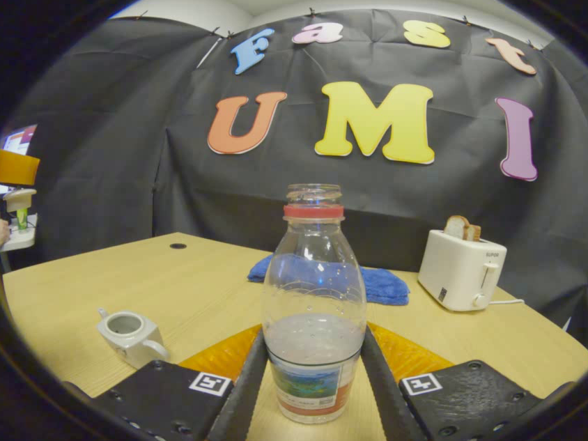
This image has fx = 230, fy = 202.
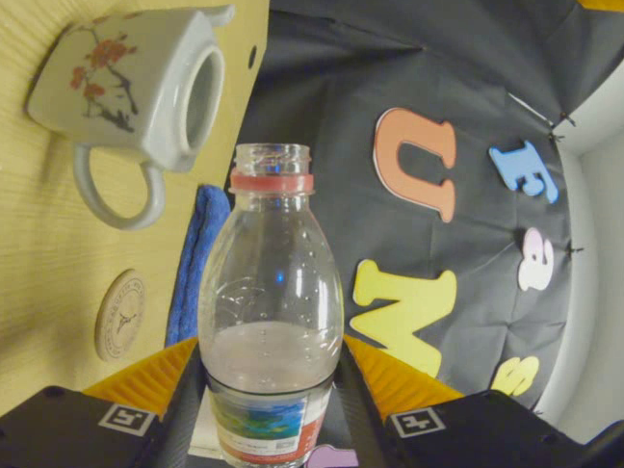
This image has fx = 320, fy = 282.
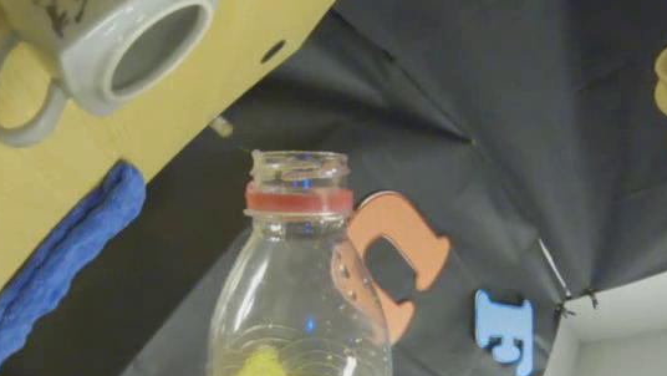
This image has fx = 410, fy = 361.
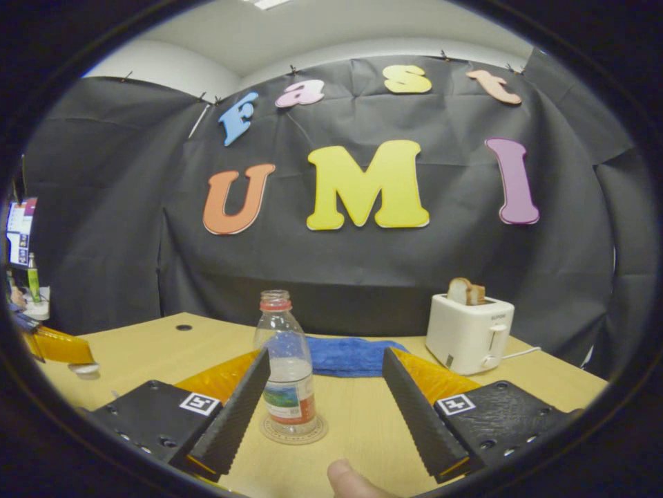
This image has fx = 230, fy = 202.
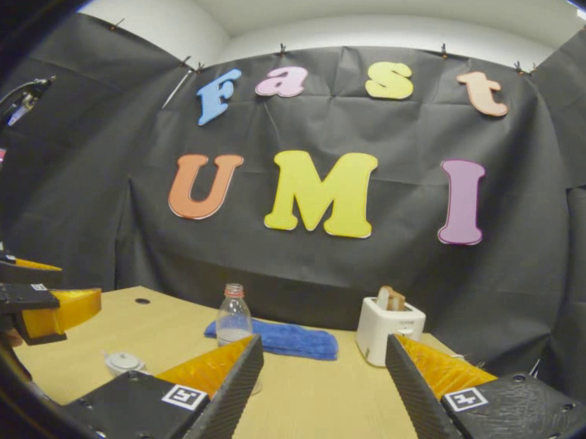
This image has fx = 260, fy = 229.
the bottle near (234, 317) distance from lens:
0.355 m
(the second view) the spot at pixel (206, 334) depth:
0.106 m
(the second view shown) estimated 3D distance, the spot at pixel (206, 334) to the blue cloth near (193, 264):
0.311 m
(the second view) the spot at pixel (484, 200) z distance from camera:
0.925 m
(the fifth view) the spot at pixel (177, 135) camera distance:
1.181 m
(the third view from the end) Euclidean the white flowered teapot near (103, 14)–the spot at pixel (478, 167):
1.319 m
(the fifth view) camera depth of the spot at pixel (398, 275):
0.699 m
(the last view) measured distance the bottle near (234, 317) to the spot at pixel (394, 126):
0.866 m
